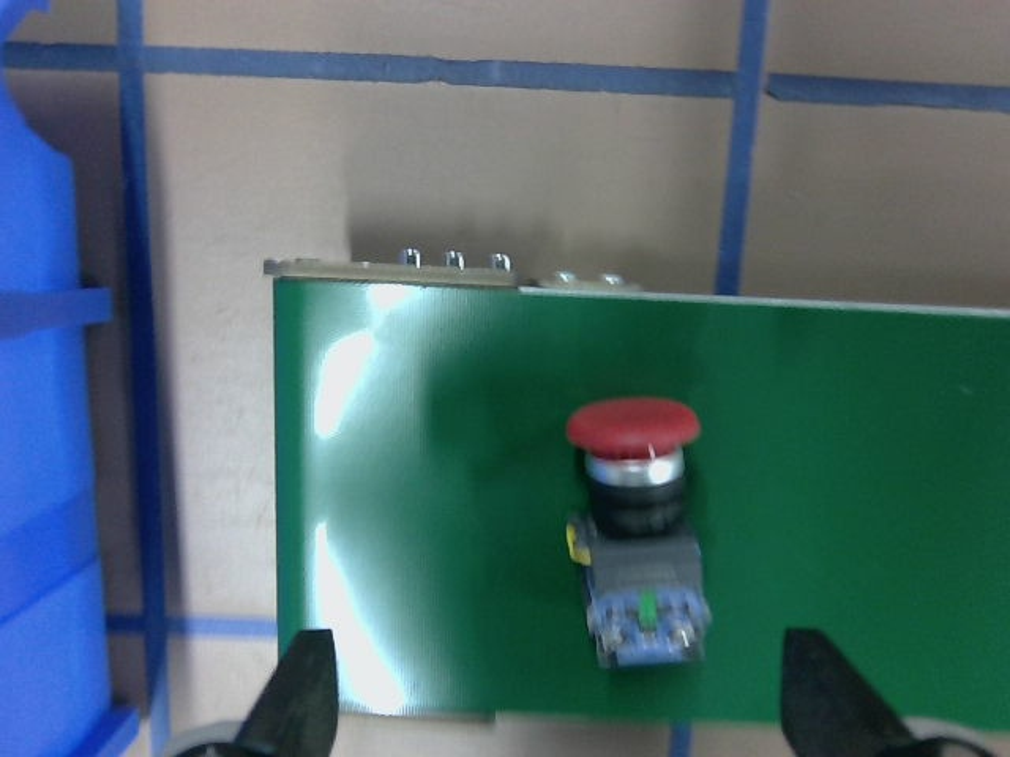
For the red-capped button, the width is 20 mm.
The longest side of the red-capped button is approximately 43 mm.
